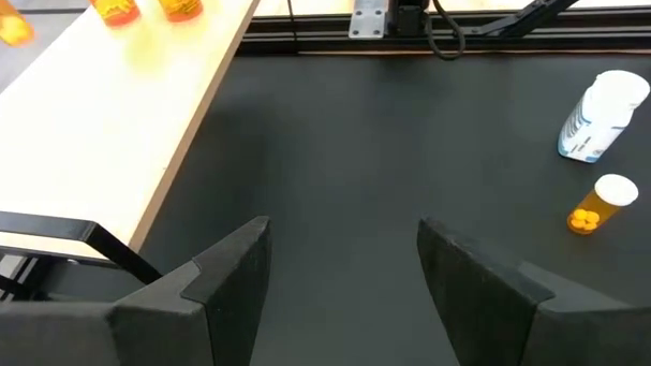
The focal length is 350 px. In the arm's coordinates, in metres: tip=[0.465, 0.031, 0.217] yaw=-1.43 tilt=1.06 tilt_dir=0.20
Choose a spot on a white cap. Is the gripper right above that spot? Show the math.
White cap: at (615, 188)
Spot straight below the gripper: below the image
Offset right in the image ≈ 0.218 m
Offset up in the image ≈ 0.115 m
Image right, in the arm's axes = (cos(yaw), sin(yaw)) = (cos(-1.43), sin(-1.43)) = (0.140, -0.990)
Image up, in the arm's axes = (-sin(yaw), cos(yaw)) = (0.990, 0.140)
Move = offset right · image right + offset up · image up = 0.218 · (0.140, -0.990) + 0.115 · (0.990, 0.140) = (0.144, -0.200) m
Target = tip + move = (0.465, 0.031) + (0.144, -0.200) = (0.609, -0.169) m
Length of the move = √(0.144² + (-0.200)²) = 0.246 m
Lined up (within 0.02 m)? 0.246 ≥ 0.02, so no
